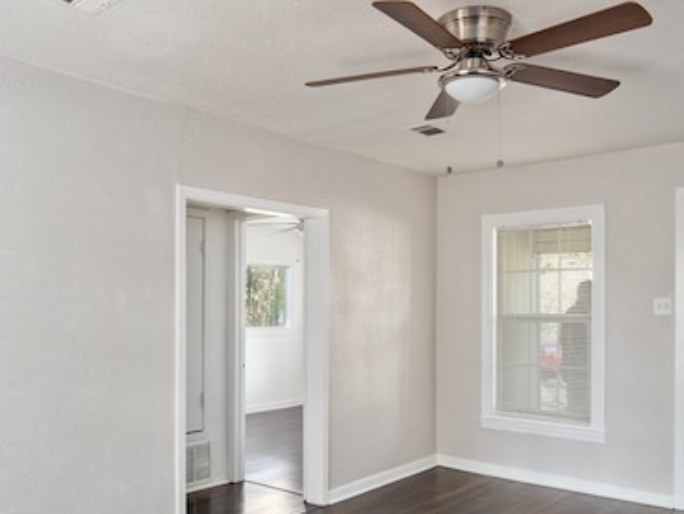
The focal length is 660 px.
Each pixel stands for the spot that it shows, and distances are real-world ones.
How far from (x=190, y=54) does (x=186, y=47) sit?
8cm

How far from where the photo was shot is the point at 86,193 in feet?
10.7

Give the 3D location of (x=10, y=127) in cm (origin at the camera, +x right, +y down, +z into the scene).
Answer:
(-153, -59, 300)

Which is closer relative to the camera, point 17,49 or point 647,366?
point 17,49

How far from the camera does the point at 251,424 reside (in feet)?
24.9

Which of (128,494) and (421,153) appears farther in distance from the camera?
(421,153)

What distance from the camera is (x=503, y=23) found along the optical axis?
2.59 m

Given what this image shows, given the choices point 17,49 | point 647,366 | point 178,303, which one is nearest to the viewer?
point 17,49

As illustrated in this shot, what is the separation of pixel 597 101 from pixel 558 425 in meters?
2.56

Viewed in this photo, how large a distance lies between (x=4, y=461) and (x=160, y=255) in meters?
1.28

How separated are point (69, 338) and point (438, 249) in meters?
3.48

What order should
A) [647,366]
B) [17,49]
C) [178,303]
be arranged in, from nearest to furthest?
[17,49]
[178,303]
[647,366]

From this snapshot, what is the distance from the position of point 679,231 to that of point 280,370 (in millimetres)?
5548

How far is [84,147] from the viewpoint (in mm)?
3272

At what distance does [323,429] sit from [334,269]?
1147mm

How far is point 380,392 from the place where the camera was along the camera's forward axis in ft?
16.9

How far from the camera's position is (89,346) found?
3.22 m

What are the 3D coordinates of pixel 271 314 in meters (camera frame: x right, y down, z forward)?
(-0.97, 0.80, 8.94)

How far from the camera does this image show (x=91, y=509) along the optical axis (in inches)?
125

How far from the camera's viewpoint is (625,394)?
480 centimetres

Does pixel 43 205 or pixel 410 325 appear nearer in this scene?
pixel 43 205

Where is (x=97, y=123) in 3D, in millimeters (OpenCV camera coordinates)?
(-1247, -674, 3334)

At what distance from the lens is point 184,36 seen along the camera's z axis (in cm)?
280
